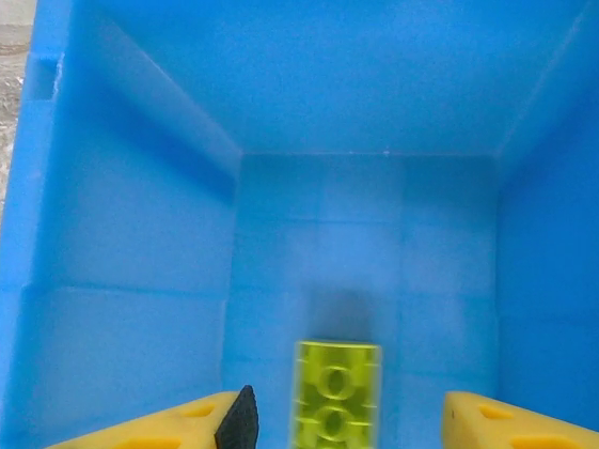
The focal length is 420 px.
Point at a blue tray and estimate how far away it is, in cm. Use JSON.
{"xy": [435, 181], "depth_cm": 19.2}
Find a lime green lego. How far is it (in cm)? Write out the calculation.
Pixel: (337, 374)
Edges: (293, 423), (374, 429)
Apparent size = √((374 - 293)² + (429 - 423)²) = 81 px
Physical size ≈ 3.3 cm
Depth = focal length × physical size / apparent size = 420 × 3.3 / 81 = 17.1 cm
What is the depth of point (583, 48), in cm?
10.4
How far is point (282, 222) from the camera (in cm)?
20.2
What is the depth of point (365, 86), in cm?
13.7
